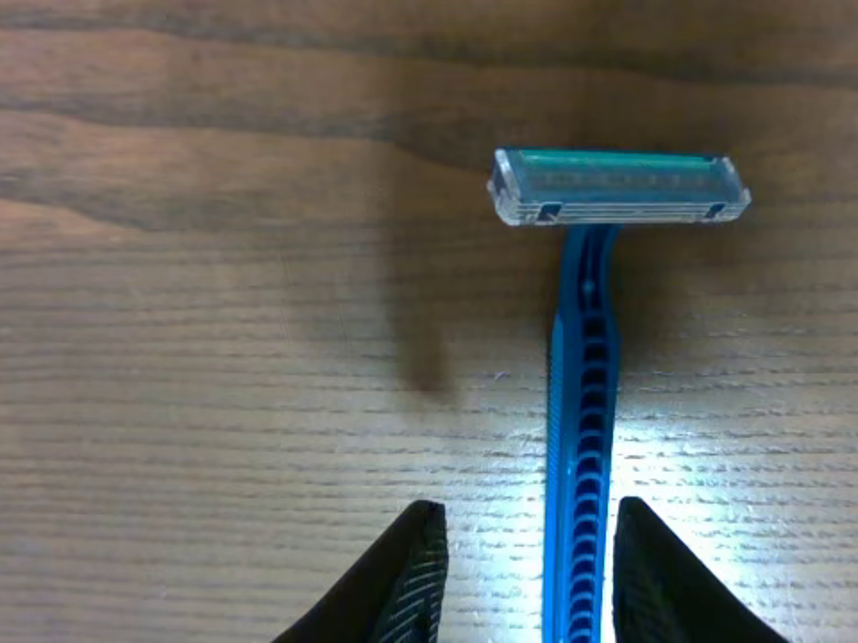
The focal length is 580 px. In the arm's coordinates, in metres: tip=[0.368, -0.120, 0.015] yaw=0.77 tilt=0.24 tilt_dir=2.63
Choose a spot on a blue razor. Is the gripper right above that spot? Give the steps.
Blue razor: pixel (587, 190)
Where the gripper would land: (518, 459)
Error right in the image ≈ 0.011 m
Error up in the image ≈ 0.053 m
Image right, in the arm's axes = (cos(yaw), sin(yaw)) = (cos(0.77), sin(0.77)) = (0.718, 0.696)
Image up, in the arm's axes = (-sin(yaw), cos(yaw)) = (-0.696, 0.718)
Move = error right * image right + error up * image up = 0.011 * (0.718, 0.696) + 0.053 * (-0.696, 0.718) = (-0.029, 0.046) m
New position = tip + move = (0.368, -0.120) + (-0.029, 0.046) = (0.339, -0.074) m
Length of the move = sqrt((-0.029)^2 + 0.046^2) = 0.054 m
Lined up (within 0.02 m)? 0.054 >= 0.02, so no
